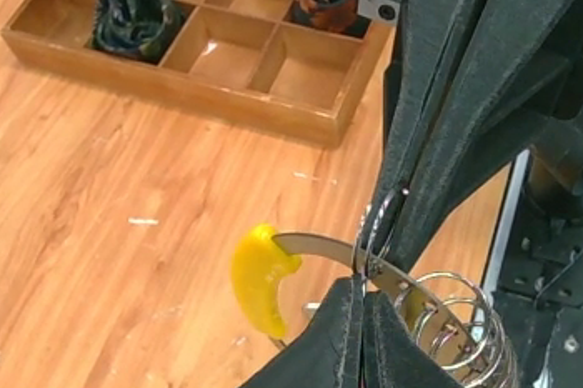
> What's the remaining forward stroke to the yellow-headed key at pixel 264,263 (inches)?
1 inch forward.
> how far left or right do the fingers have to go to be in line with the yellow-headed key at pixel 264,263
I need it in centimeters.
It comes to 3 centimeters left.
